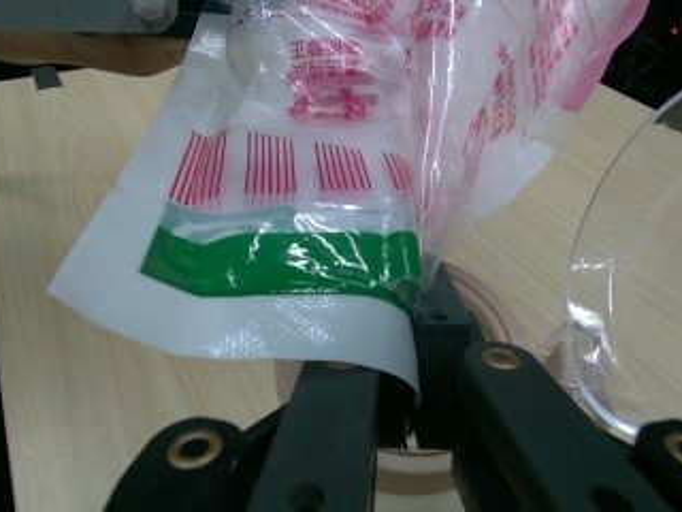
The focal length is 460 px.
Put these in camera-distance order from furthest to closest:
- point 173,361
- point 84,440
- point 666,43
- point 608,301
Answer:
point 666,43, point 173,361, point 84,440, point 608,301

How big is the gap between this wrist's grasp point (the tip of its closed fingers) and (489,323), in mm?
56

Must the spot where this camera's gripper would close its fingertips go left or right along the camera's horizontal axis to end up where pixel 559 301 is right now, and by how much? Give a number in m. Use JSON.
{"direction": "right", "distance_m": 0.123}

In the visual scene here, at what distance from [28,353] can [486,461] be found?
0.812 ft

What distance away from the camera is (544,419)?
0.060 m

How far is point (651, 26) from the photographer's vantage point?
1.562 m

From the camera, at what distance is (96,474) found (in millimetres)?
198

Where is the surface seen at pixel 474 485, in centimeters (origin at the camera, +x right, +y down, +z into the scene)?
(2.0, 3.5, 6.9)

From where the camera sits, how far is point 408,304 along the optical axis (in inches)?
3.25

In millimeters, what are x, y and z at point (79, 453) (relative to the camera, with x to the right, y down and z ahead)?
(-114, 86, 204)

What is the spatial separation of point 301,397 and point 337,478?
1.6 cm

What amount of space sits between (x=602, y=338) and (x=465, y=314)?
7.1cm

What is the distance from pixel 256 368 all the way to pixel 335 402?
183 mm

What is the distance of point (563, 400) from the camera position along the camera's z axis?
2.49 inches

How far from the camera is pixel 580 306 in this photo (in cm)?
13.3

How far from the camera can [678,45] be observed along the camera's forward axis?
159.0 cm

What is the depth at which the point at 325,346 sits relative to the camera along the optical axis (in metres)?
0.073

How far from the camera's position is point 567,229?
33.1 centimetres

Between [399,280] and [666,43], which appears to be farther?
[666,43]

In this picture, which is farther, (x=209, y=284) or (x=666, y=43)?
(x=666, y=43)

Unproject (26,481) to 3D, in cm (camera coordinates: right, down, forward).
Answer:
(-13.1, 9.4, 19.5)

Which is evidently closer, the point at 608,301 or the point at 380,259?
the point at 380,259

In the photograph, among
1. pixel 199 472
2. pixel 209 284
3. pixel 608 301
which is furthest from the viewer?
pixel 608 301

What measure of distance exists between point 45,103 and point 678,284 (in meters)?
0.519

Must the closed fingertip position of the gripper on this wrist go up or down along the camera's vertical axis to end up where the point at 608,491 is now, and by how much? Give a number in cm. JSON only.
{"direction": "down", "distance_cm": 1.9}

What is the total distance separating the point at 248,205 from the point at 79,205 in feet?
0.940

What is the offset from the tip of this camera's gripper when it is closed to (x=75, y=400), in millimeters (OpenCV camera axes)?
(-137, 62, 109)
